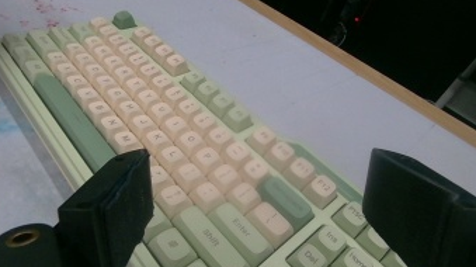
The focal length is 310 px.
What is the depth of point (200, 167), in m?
0.207
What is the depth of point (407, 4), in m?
1.510
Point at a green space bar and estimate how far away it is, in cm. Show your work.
Location: (94, 149)
Edge pixels: (62, 127), (82, 111)
Size in pixels = sqrt((82 - 62)**2 + (127 - 111)**2) = 26 px
Physical size ~ 1.7 cm
Depth = focal length * physical size / size in pixels = 310 * 1.7 / 26 = 20.3 cm
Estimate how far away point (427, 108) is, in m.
0.429
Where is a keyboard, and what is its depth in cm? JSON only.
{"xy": [261, 253], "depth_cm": 16.9}
